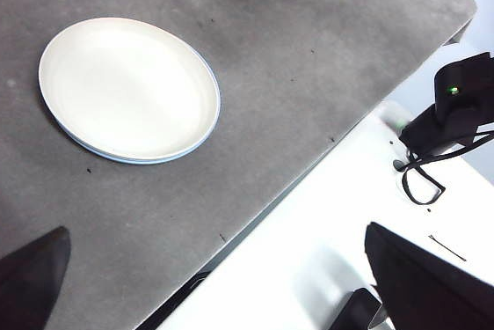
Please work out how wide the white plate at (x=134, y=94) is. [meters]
0.215
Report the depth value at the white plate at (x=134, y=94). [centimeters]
48.4
